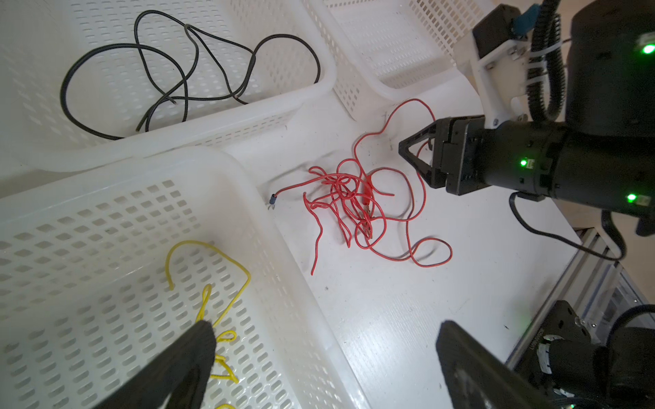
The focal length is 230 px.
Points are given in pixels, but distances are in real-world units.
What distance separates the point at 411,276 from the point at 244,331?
0.221 m

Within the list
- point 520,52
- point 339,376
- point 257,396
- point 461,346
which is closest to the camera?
point 461,346

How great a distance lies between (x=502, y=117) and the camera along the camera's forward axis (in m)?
0.202

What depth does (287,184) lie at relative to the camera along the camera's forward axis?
0.303m

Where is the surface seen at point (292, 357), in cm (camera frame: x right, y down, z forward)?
(-3.4, 13.8, 21.9)

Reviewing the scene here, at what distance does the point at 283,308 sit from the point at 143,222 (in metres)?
0.135

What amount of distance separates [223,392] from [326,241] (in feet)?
0.576

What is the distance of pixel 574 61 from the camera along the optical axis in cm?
13.2

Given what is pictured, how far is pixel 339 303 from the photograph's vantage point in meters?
0.277

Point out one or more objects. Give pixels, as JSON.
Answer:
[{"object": "black cable", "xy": [177, 71]}, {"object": "yellow cable", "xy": [236, 262]}]

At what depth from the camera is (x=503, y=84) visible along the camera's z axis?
0.196 meters

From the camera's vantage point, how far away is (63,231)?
0.507ft

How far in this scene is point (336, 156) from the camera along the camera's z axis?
0.339 meters

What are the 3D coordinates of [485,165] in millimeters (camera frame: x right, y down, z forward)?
(146, -33, 210)

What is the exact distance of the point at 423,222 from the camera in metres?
0.351

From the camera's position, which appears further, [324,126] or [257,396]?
[324,126]

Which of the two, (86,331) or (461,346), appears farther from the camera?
(86,331)

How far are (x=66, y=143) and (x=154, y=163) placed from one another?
16.8 cm
